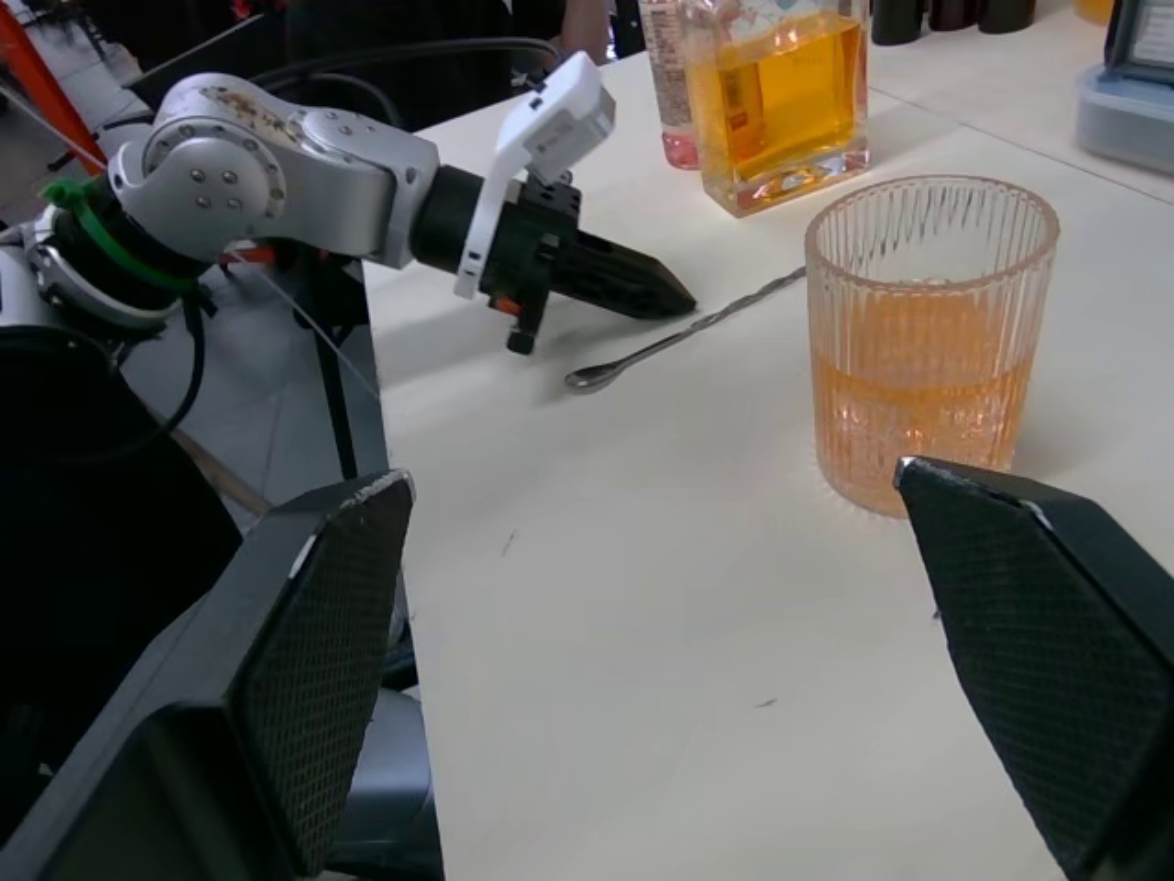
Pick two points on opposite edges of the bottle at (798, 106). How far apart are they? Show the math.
Actual size ~ 9.6 cm
Opposite edges: (693, 108), (864, 106)
Size in the image = sqrt((864 - 693)**2 + (108 - 106)**2) = 171 px
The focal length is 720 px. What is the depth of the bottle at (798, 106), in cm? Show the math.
Depth = focal length * actual size / size in the image = 720 * 9.6 / 171 = 40.4 cm
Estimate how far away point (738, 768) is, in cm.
20.3
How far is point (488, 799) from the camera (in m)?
0.213
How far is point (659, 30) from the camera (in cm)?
43.4
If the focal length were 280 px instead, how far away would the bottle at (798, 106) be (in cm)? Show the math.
Depth = focal length * actual size / size in the image = 280 * 9.6 / 171 = 15.7 cm
